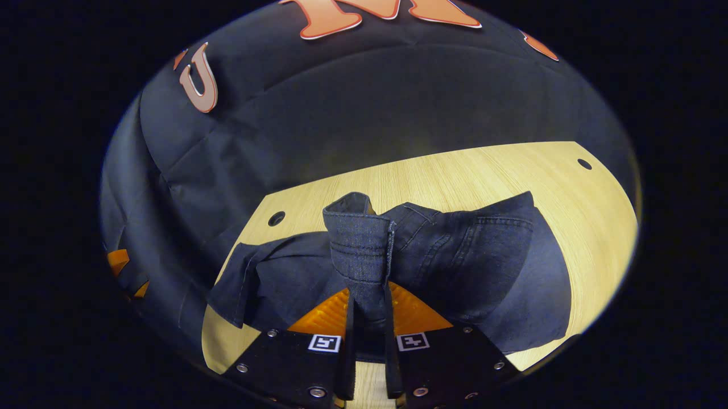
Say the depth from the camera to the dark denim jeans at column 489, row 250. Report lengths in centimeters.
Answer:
About 14 centimeters.
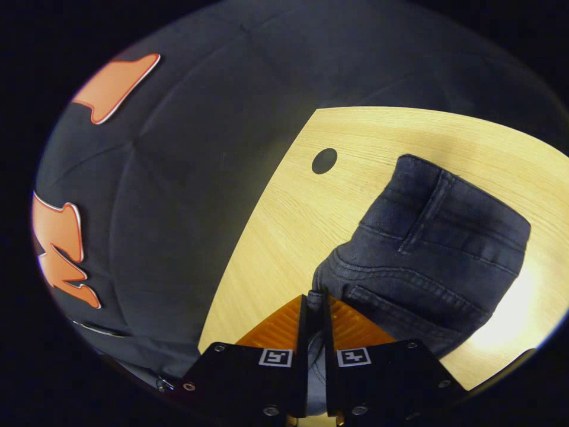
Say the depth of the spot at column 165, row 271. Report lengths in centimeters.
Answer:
About 37 centimeters.
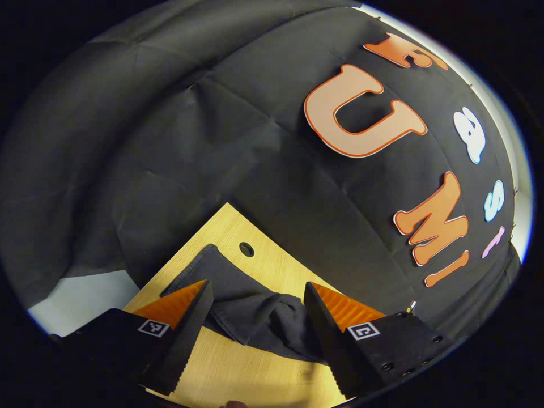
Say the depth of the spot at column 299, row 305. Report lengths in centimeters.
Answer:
About 48 centimeters.
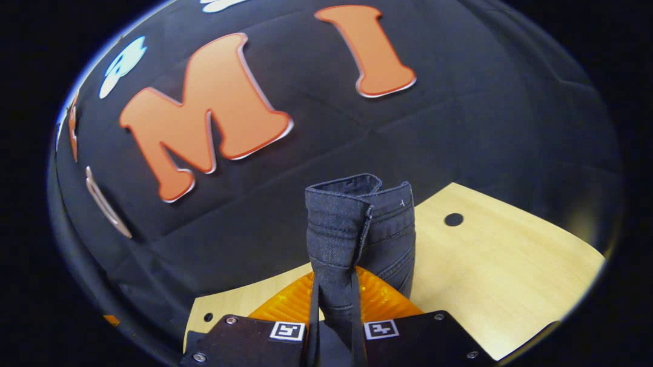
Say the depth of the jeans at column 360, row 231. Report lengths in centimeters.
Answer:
About 11 centimeters.
